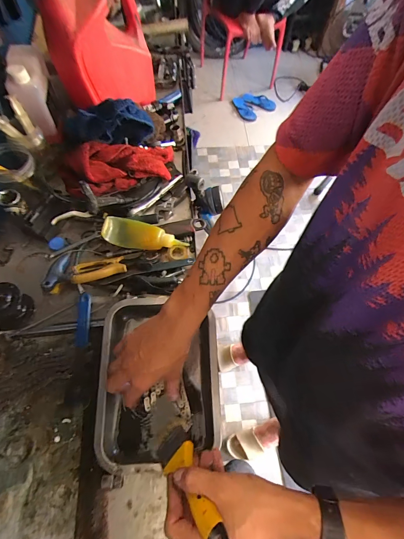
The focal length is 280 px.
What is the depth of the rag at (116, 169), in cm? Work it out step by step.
Opposite edges: (59, 169), (173, 161)
Physical size ≈ 25.5 cm
Apparent size = √((173 - 59)² + (169 - 161)²) = 114 px
Distance from the camera = focal length × physical size / apparent size = 280 × 25.5 / 114 = 62.6 cm
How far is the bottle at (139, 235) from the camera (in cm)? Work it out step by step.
Opposite edges: (102, 224), (188, 246)
Physical size ≈ 18.3 cm
Apparent size = √((188 - 102)² + (246 - 224)²) = 89 px
Distance from the camera = focal length × physical size / apparent size = 280 × 18.3 / 89 = 57.6 cm
